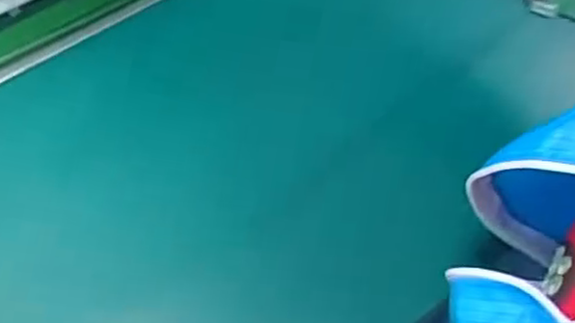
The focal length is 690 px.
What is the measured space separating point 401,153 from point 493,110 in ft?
0.256

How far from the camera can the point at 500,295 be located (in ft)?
0.926

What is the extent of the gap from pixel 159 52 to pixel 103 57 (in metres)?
0.042

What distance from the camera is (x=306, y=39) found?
54.9 centimetres

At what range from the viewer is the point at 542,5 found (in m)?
0.545

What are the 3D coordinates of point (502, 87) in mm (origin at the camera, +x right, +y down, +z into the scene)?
(167, -58, 540)

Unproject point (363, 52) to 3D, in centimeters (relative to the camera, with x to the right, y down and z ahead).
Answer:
(6.1, -8.7, 55.1)

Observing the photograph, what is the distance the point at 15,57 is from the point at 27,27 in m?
0.023

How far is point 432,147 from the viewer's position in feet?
1.770

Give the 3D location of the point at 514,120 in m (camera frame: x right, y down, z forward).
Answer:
(0.175, -0.032, 0.536)

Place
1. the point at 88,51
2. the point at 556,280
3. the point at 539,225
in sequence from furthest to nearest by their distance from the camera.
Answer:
the point at 88,51 → the point at 539,225 → the point at 556,280

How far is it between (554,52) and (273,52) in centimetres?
21.8

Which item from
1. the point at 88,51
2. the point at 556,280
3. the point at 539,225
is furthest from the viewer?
the point at 88,51

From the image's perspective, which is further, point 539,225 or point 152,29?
point 152,29

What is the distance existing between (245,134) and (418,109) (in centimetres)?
13.7

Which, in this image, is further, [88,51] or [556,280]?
[88,51]

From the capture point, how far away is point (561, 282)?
0.329 metres

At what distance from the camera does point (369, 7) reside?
1.849 ft

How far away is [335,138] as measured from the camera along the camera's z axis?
0.540 m

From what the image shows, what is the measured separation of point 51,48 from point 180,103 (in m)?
0.101

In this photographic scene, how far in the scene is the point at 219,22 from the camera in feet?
1.768

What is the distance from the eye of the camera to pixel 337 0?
564mm

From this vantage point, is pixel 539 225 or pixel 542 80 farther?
pixel 542 80
